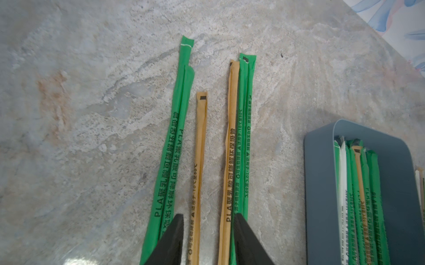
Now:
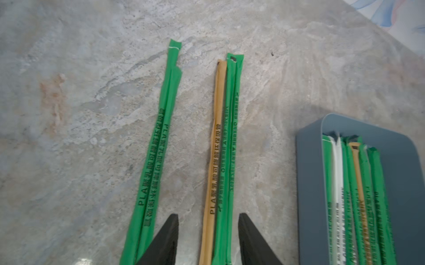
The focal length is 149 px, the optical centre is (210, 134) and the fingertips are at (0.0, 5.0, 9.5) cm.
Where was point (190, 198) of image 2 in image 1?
[205, 206]
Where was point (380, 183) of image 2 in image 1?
[377, 184]
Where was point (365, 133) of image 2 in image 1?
[366, 137]
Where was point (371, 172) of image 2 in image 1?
[369, 174]
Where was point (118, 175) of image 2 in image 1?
[131, 185]
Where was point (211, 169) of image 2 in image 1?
[227, 175]
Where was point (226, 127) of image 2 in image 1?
[240, 131]
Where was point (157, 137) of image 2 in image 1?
[172, 143]
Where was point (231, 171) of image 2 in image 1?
[246, 176]
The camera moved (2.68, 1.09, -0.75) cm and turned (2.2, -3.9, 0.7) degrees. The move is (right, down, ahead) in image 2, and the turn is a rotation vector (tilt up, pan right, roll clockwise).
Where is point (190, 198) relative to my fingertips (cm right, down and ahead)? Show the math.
Match in image 1: (205, 206)
Lens distortion: small
With the camera's turn undone = (205, 206) rotated by (-2.2, 3.9, -0.7) degrees = (216, 213)
Parallax in x = 216 - 190 = 26 px
Pixels from centre = 216 - 210 = 6 px
Depth = (focal length * move right - pixels from centre * move ahead) / parallax = (149 * 2.68 - 6 * (-0.75)) / 26 = (399.32 - (-4.5)) / 26 = 403.82 / 26 = 15.5 cm
Right of the camera ~ -2.1 cm
Down from the camera ~ 6.3 cm
Offset = (right, down, depth) - fingertips = (-2.1, 6.3, 15.5) - (0.0, 5.0, 9.5) = (-2.1, 1.3, 6.0) cm
Would closing now pinch that exact spot? no
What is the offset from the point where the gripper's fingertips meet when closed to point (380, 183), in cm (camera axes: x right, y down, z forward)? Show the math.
Match in image 1: (377, 184)
Lens distortion: small
With the camera's turn undone = (377, 184) rotated by (-2.2, 3.9, -0.7) degrees = (405, 193)
Parallax in x = 405 - 380 = 25 px
Pixels from centre = 405 - 210 = 195 px
Depth = (focal length * move right - pixels from centre * move ahead) / parallax = (149 * 2.68 - 195 * (-0.75)) / 25 = (399.32 - (-146.25)) / 25 = 545.57 / 25 = 21.8 cm
Right of the camera ~ 25.0 cm
Down from the camera ~ 6.8 cm
Offset = (right, down, depth) - fingertips = (25.0, 6.8, 21.8) - (0.0, 5.0, 9.5) = (25.0, 1.8, 12.3) cm
Would closing now pinch that exact spot? no
